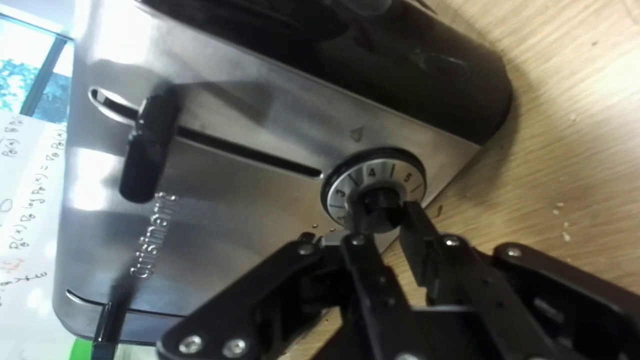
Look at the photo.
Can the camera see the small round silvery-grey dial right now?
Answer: yes
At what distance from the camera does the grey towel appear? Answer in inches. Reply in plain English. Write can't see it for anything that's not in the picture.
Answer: can't see it
